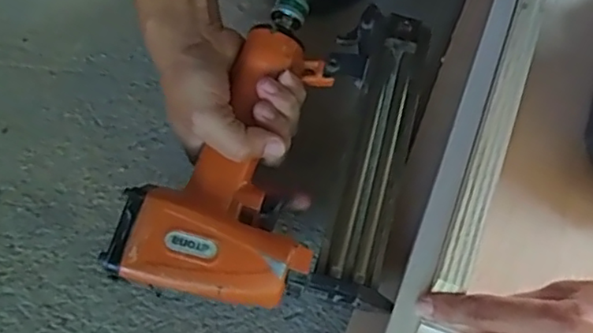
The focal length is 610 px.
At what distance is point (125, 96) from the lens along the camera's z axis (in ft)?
1.723

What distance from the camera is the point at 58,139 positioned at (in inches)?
19.86

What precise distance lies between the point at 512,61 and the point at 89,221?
0.335m

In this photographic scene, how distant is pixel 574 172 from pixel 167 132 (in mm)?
322

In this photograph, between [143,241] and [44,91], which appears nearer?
[143,241]

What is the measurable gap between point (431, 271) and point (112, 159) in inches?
10.48

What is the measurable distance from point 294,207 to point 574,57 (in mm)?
293

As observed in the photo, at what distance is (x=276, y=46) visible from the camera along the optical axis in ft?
1.386

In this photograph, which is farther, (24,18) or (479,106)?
(24,18)

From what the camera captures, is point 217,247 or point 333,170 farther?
point 333,170

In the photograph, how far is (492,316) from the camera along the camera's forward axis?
1.080ft

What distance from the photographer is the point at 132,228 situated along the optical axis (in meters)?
0.368

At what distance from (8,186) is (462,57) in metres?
0.381

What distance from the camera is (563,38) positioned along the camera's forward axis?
1.736 feet

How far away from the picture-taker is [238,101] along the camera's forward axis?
412 mm

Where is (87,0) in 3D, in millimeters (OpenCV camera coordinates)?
(-199, -159, 578)

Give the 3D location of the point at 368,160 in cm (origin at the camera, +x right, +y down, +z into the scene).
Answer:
(4.8, -0.4, 41.0)

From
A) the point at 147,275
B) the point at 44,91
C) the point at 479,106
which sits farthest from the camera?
the point at 44,91

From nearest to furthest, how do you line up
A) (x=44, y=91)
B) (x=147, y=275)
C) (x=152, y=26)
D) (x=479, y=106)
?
(x=147, y=275) → (x=152, y=26) → (x=479, y=106) → (x=44, y=91)

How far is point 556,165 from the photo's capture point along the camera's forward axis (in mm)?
466

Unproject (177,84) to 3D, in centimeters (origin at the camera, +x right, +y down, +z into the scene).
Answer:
(-7.7, -5.3, 39.3)

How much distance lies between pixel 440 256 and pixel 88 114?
31.1 cm

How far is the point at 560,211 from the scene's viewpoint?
44.7 centimetres
